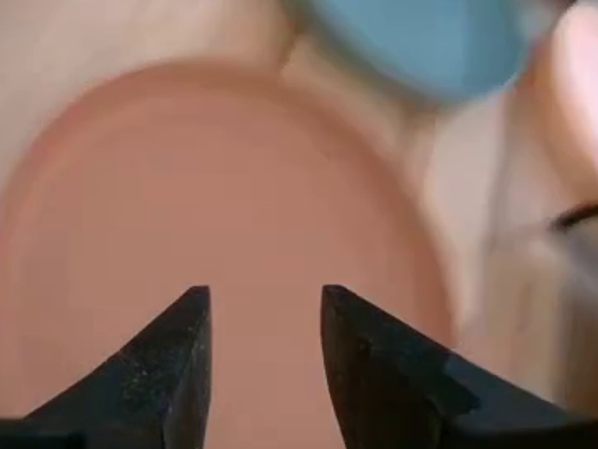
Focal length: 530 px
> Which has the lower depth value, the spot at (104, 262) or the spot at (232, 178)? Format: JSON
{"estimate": "spot at (104, 262)"}
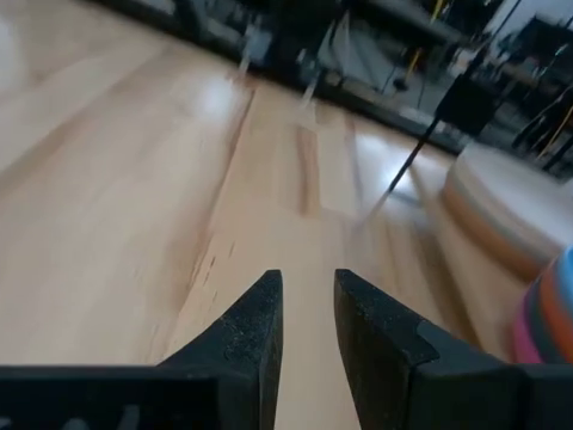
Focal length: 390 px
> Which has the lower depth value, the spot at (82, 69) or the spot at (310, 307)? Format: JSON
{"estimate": "spot at (310, 307)"}
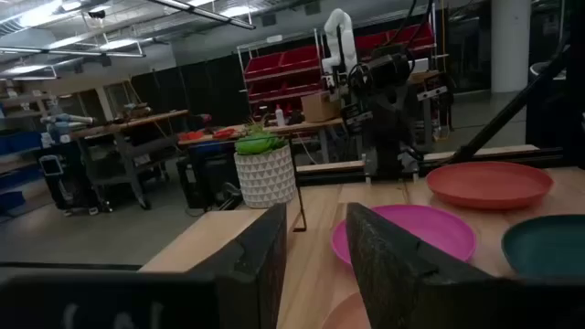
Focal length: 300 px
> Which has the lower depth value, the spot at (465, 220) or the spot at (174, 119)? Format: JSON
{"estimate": "spot at (465, 220)"}
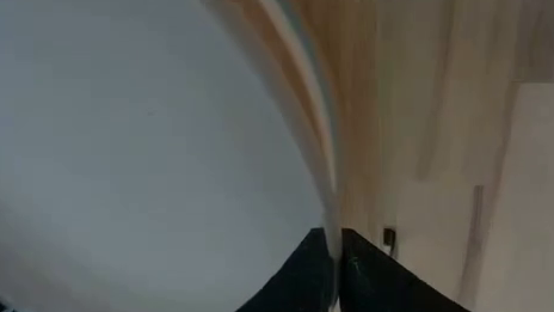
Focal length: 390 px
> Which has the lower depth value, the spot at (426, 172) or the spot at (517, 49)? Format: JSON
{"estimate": "spot at (517, 49)"}
